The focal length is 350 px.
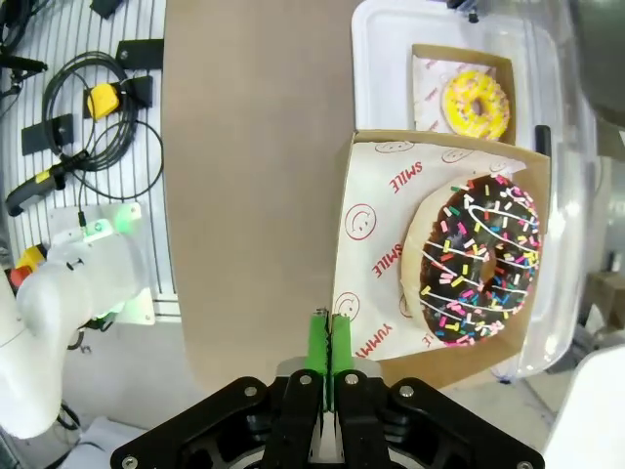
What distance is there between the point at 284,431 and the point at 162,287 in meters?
0.62

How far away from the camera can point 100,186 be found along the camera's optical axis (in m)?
0.58

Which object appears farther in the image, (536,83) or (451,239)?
(536,83)

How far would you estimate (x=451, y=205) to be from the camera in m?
0.18

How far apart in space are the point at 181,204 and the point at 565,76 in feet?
1.95

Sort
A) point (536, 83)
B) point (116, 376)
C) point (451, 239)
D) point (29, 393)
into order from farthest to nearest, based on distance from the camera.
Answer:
1. point (116, 376)
2. point (536, 83)
3. point (29, 393)
4. point (451, 239)

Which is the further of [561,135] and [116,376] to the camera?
[116,376]

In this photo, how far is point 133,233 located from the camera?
598 mm

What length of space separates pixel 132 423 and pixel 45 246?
4.729ft

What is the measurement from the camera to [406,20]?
0.39 m

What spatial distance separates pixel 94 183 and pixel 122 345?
1.17 m

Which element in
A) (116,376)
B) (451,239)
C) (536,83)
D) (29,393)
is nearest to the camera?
(451,239)

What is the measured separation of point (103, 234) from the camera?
557 millimetres

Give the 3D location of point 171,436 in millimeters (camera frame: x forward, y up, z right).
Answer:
(75, -49, -37)

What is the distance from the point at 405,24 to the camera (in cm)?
39.4

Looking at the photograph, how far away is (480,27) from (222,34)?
0.35m

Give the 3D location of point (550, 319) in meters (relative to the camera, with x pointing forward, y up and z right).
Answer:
(0.490, -0.127, 0.386)

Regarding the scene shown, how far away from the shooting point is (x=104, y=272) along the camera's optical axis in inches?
20.01

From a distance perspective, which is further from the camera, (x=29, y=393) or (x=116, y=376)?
(x=116, y=376)

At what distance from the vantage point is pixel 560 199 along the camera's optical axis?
435 millimetres

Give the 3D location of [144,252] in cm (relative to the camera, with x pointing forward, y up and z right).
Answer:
(60.7, -1.9, -32.3)

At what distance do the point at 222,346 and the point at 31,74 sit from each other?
599 millimetres

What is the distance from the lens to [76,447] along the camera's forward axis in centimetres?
128.7
